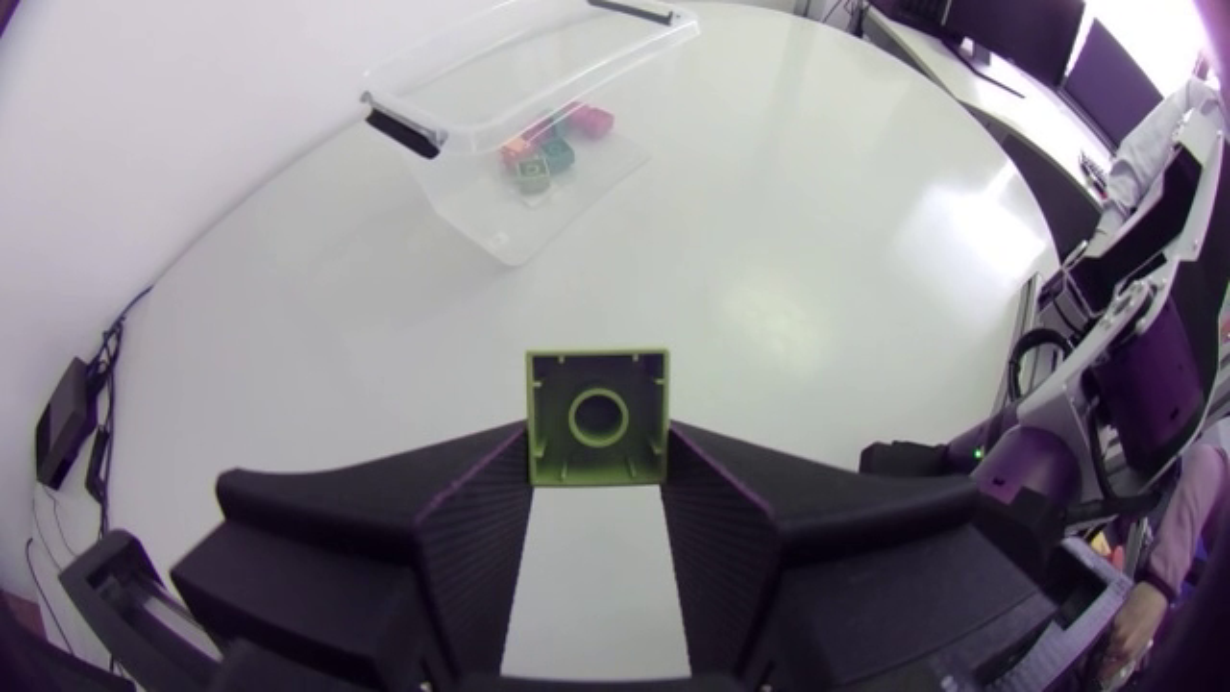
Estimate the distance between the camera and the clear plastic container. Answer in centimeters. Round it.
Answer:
Around 25 cm.
